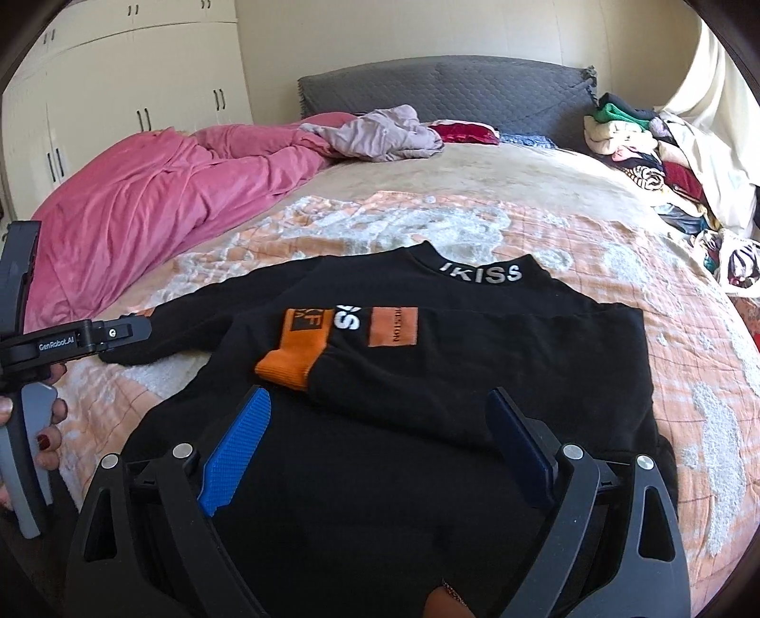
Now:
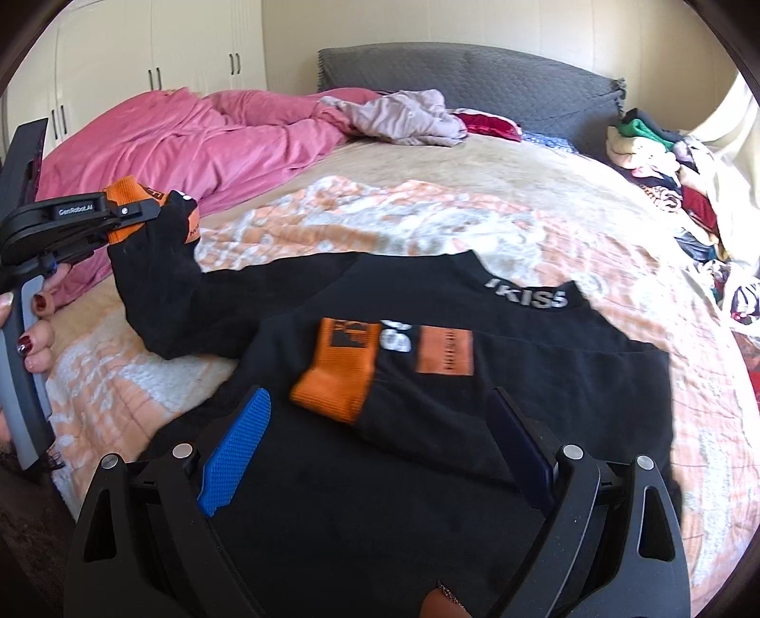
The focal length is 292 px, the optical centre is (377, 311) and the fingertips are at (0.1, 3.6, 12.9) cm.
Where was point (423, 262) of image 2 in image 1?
[379, 256]
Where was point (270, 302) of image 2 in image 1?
[244, 303]
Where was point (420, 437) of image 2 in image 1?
[360, 396]
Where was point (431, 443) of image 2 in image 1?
[370, 402]
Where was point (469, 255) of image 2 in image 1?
[424, 245]
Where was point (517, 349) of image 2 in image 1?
[464, 319]
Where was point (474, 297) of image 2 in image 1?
[427, 280]
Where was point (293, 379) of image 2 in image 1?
[258, 358]
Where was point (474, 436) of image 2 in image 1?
[415, 396]
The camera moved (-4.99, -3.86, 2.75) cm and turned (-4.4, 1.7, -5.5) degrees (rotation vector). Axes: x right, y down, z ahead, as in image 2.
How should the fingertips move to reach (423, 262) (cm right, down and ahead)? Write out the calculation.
Same point in image 1: (379, 256)
Lens distortion: small
Without the rotation = (379, 256) rotated by (4.4, -1.7, 5.5) degrees = (377, 232)
Shift in x = 377 - 423 = -46 px
Pixels from centre = 377 - 377 = 0 px
Depth = (focal length · move right - pixels from centre · move ahead) / shift = (292 · (-4.99) - 0 · 2.75) / (-46) = (-1457.08 - 0) / (-46) = -1457.08 / (-46) = 31.7 cm
Right of the camera = (x - centre x) · depth / focal length = (423 - 377) · 31.7 / 292 = 5.0 cm
Down from the camera = (y - centre y) · depth / focal length = (262 - 311) · 31.7 / 292 = -5.3 cm
From the fingertips = (right, down, depth) - fingertips = (5.0, -5.3, 31.7) - (0.1, 3.6, 12.9) = (4.9, -8.9, 18.8) cm
Between the fingers? no
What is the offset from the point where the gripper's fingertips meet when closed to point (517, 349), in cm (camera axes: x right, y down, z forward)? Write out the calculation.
Same point in image 1: (464, 319)
Lens distortion: too large to triangulate
Depth by eye ≈ 23.1 cm
Right of the camera ≈ 12.1 cm
Down from the camera ≈ 3.2 cm
From the fingertips = (right, down, depth) - fingertips = (12.1, 3.2, 23.1) - (0.1, 3.6, 12.9) = (12.0, -0.4, 10.2) cm
Between the fingers? no
